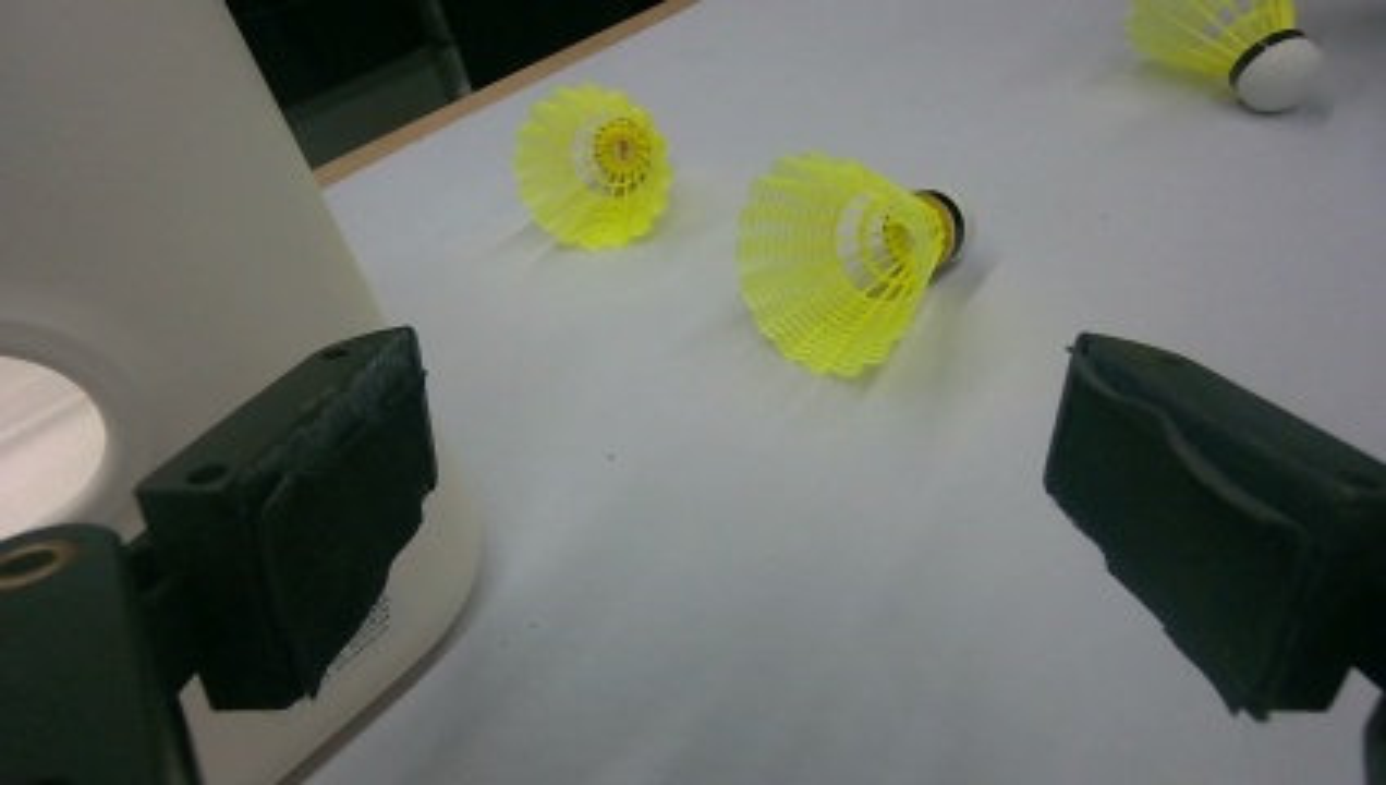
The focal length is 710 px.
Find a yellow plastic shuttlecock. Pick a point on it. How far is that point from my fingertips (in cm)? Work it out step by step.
Where the fingertips would meet: at (757, 433), depth ≈ 11.2 cm
Yellow plastic shuttlecock: at (593, 174), depth ≈ 30.1 cm
Forward = object depth - fingertip depth = 30.1 - 11.2 = 18.9 cm
Right of the fingertips ≈ -5.2 cm
Down from the fingertips ≈ -9.9 cm
Distance = √(forward² + right² + down²) = √(18.9² + (-5.2)² + (-9.9)²) = 22.0 cm
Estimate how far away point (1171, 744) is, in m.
0.123
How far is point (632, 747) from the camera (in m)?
0.138
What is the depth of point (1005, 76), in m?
0.364
